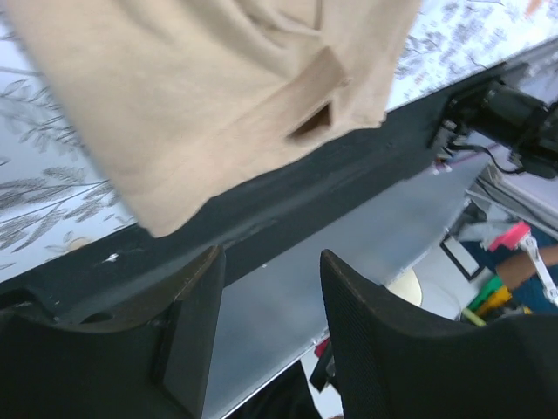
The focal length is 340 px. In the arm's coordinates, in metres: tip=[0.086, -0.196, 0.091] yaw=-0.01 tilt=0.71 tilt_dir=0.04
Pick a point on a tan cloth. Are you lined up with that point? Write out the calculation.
Tan cloth: at (190, 96)
Spot straight below the gripper: (182, 168)
Gap right in the picture ≈ 0.014 m
Gap up in the picture ≈ 0.037 m
Picture right, in the arm's axes = (cos(yaw), sin(yaw)) = (cos(-0.01), sin(-0.01)) = (1.000, -0.010)
Picture up, in the arm's axes = (-sin(yaw), cos(yaw)) = (0.010, 1.000)
Move = gap right × picture right + gap up × picture up = 0.014 × (1.000, -0.010) + 0.037 × (0.010, 1.000) = (0.014, 0.037) m
Target = tip + move = (0.086, -0.196) + (0.014, 0.037) = (0.100, -0.159) m
Distance to move = √(0.014² + 0.037²) = 0.040 m
Lined up (within 0.02 m)? 0.040 ≥ 0.02, so no
